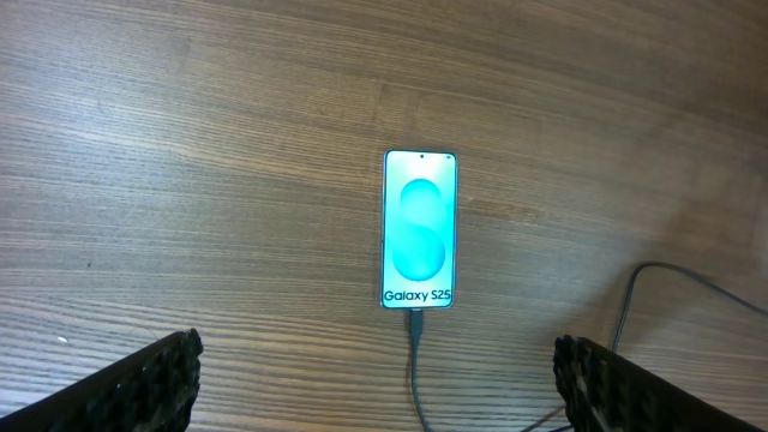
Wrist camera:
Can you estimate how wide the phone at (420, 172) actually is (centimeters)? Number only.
7.0

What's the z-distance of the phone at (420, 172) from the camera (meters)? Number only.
0.357

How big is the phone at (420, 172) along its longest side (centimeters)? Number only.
14.4

